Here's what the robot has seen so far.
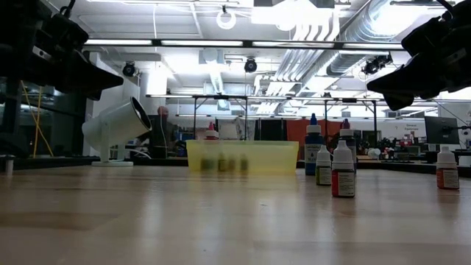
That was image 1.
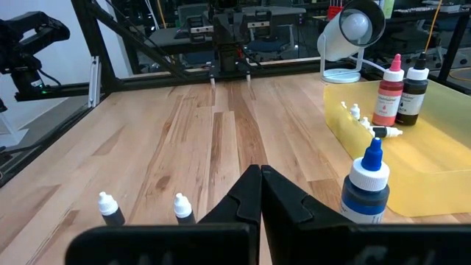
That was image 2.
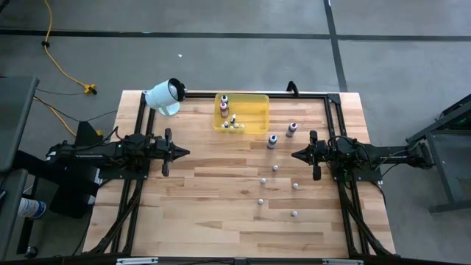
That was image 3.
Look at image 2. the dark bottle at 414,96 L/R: Right
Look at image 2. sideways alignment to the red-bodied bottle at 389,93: Right 23.8 centimetres
